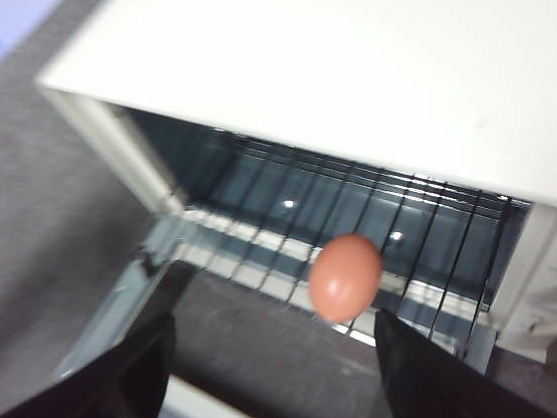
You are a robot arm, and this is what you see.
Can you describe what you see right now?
A reddish-brown, egg-shaped object rests on a dark wire rack at the opening of a white box-like appliance, with dark gripper fingers at the bottom of the view.
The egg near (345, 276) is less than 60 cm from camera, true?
Yes
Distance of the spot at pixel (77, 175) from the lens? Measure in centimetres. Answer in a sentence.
From the lens, the spot at pixel (77, 175) is about 53.4 cm away.
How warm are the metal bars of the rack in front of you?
I can't tell how warm the bars are just from looking at them.
